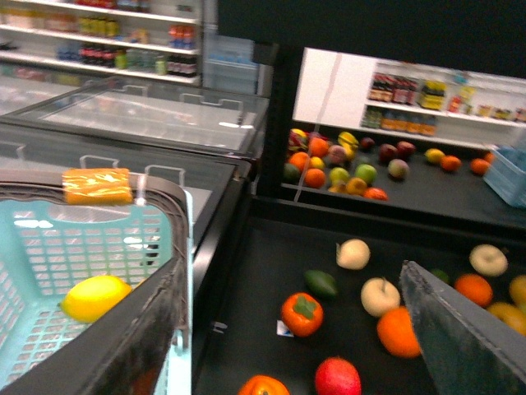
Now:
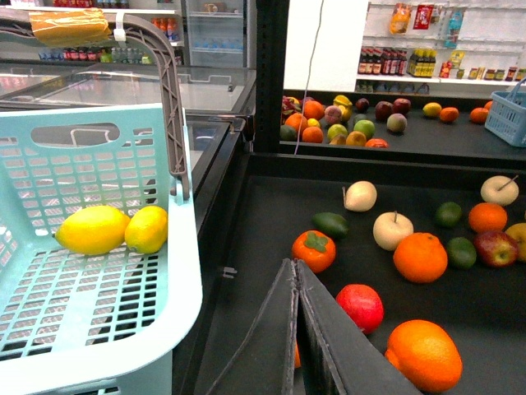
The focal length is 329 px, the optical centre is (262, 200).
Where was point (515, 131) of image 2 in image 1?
[511, 191]
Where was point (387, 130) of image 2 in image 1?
[388, 175]
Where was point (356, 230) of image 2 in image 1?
[345, 289]
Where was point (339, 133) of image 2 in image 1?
[340, 179]
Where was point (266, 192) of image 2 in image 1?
[264, 237]
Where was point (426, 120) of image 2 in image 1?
[427, 166]
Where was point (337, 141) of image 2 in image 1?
[337, 188]
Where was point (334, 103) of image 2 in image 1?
[340, 139]
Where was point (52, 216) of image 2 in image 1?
[58, 279]
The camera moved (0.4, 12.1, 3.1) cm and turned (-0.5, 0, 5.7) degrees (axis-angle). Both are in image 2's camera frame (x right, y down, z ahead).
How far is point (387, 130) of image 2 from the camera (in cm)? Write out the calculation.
In image 1: (388, 175)
Lens distortion: small
Without the rotation = (388, 175) rotated by (0.5, 0, -5.7) degrees = (385, 160)
Shift in y = 160 − 130 = 30 px
Pixels from centre = 160 − 200 = -40 px
Depth = (focal length × move down − pixels from centre × move ahead) / shift = (329 × 12.1 − (-40) × 3.1) / 30 = (3980.9 − (-124)) / 30 = 4104.9 / 30 = 136.8 cm
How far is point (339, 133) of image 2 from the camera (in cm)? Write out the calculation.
In image 1: (340, 179)
Lens distortion: small
Without the rotation = (340, 179) rotated by (0.5, 0, -5.7) degrees = (337, 168)
Shift in y = 168 − 133 = 35 px
Pixels from centre = 168 − 200 = -32 px
Depth = (focal length × move down − pixels from centre × move ahead) / shift = (329 × 12.1 − (-32) × 3.1) / 35 = (3980.9 − (-99.2)) / 35 = 4080.1 / 35 = 116.6 cm
